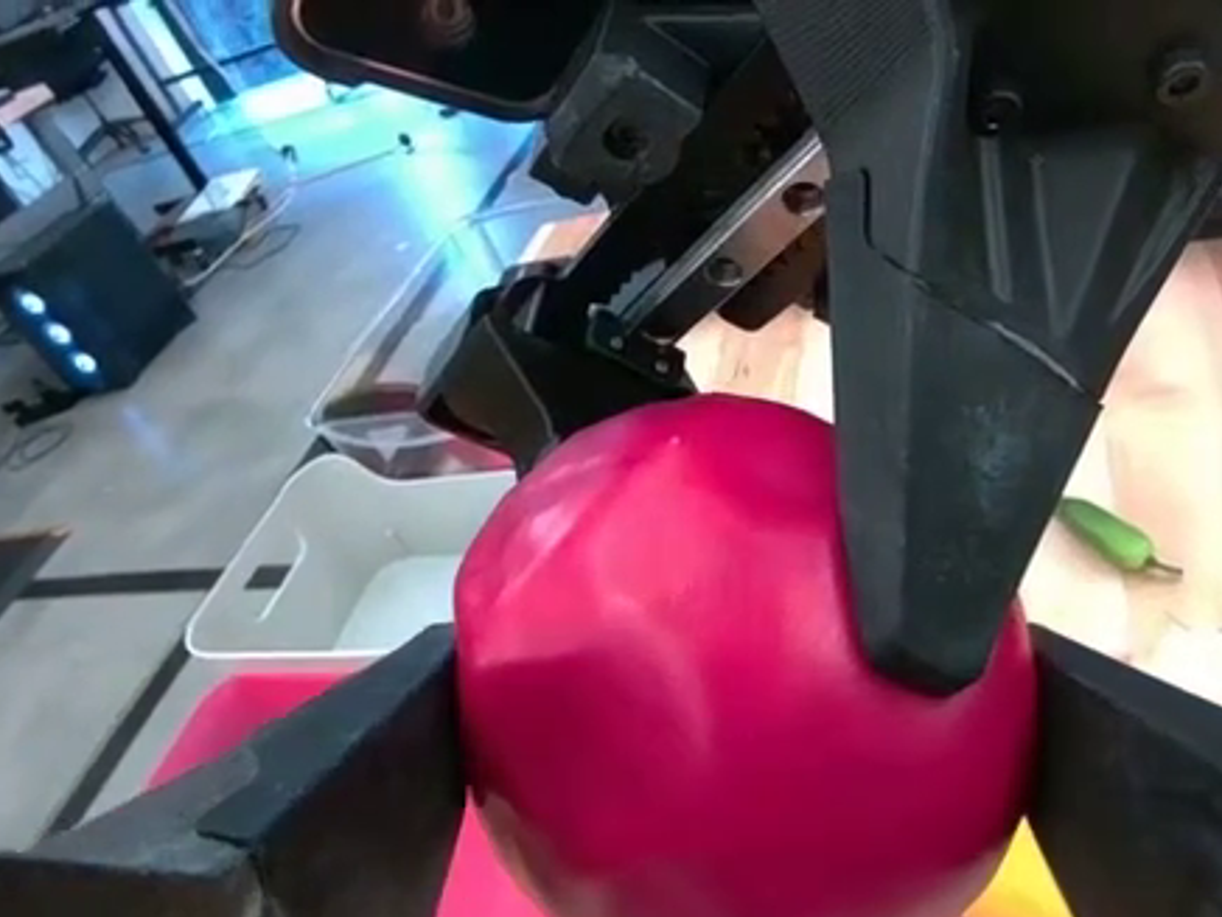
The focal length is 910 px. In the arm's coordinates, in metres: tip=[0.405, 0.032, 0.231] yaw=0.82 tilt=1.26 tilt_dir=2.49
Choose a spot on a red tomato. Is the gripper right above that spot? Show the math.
Red tomato: at (746, 803)
Going straight down, the gripper lands at: (737, 672)
Error right in the picture ~ 0.003 m
Error up in the picture ~ -0.026 m
Picture right, in the arm's axes = (cos(yaw), sin(yaw)) = (cos(0.82), sin(0.82)) = (0.682, 0.731)
Picture up, in the arm's axes = (-sin(yaw), cos(yaw)) = (-0.731, 0.682)
Move = error right * picture right + error up * picture up = 0.003 * (0.682, 0.731) + (-0.026) * (-0.731, 0.682) = (0.021, -0.016) m
Goal = tip + move = (0.405, 0.032) + (0.021, -0.016) = (0.426, 0.016) m
Length of the move = sqrt(0.021**2 + (-0.016)**2) = 0.026 m
Lined up (within 0.02 m)? 0.026 >= 0.02, so no
